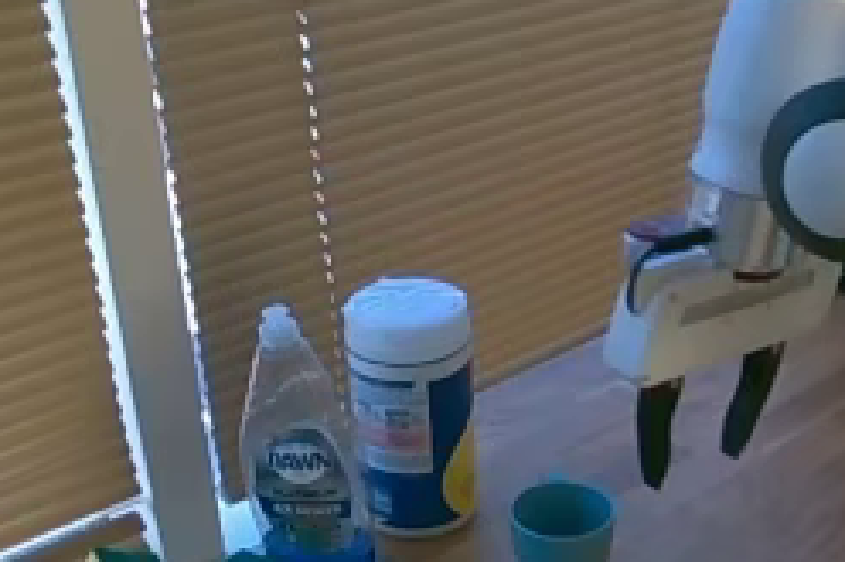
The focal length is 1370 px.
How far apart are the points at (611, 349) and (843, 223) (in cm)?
19.8
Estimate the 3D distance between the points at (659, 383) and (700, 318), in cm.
5.2
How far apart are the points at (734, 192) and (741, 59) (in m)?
0.081
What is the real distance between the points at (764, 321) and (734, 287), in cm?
5.1
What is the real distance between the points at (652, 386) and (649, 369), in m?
0.047
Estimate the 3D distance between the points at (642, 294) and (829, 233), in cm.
15.0
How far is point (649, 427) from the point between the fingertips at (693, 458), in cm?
6.8
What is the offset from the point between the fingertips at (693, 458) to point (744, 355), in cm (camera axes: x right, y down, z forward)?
3.6, -7.3, -0.9
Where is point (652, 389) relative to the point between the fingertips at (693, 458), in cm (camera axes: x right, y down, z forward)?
-3.7, -4.6, -7.4
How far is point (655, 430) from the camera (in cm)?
93.6
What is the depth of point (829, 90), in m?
0.725
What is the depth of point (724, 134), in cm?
84.2
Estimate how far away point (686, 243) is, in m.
0.859
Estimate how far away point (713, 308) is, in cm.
89.3
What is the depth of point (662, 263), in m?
0.855
